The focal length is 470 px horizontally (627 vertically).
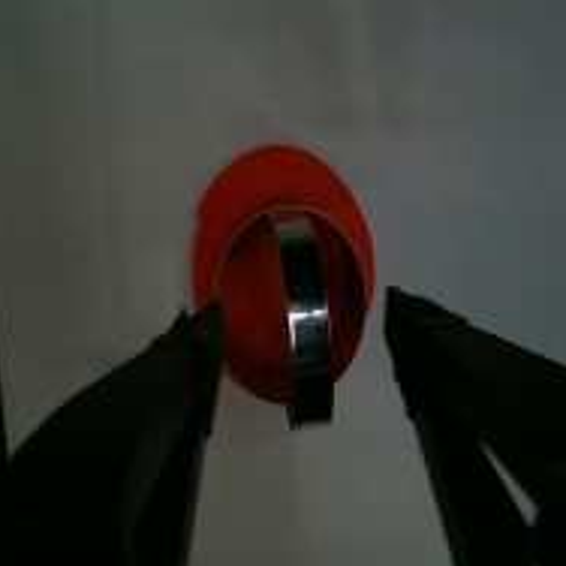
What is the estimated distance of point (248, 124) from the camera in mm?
205

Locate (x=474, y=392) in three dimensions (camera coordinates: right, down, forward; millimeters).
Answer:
(38, 16, 93)

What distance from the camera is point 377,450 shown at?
235 millimetres

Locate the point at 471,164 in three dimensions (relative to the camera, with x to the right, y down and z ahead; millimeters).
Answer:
(88, -42, 218)

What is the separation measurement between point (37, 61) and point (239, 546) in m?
0.19

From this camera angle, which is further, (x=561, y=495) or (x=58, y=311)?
(x=58, y=311)

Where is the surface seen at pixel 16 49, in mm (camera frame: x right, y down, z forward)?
(-110, -72, 190)

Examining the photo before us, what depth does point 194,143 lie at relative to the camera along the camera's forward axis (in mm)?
203

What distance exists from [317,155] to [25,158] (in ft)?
0.41

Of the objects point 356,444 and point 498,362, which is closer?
point 498,362

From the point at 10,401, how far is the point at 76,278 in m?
0.05

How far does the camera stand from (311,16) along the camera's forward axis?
201 millimetres

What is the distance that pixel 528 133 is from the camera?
0.720ft

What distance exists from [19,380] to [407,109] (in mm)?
197

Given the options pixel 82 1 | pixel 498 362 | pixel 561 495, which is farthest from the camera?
pixel 82 1

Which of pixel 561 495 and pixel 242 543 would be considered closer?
pixel 561 495

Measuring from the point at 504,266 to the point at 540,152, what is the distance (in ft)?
0.14

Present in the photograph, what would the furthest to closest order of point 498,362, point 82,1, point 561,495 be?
point 82,1 → point 498,362 → point 561,495

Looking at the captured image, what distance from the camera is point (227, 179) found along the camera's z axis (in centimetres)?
20.4

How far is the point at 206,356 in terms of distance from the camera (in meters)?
0.12

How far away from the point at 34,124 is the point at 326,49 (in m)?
0.13

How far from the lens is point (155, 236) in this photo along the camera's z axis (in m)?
0.21

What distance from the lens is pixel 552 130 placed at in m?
0.22
